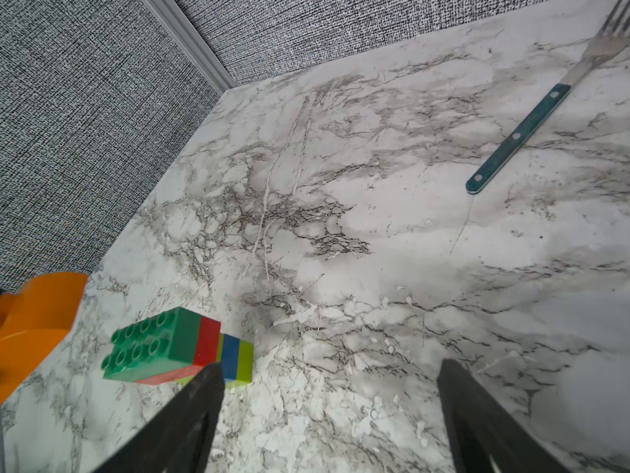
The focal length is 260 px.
The estimated depth of the point at x=31, y=339 from the camera is 12.4 cm.
The point at x=505, y=30 lies at roughly 28.5 cm from the camera.
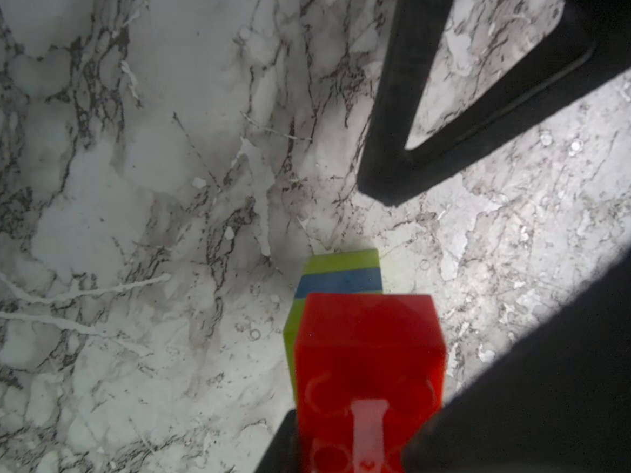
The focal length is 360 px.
The estimated depth of the point at x=14, y=164 from the camera is 15.8 cm.
The point at x=314, y=391 lies at roughly 7.1 cm from the camera.
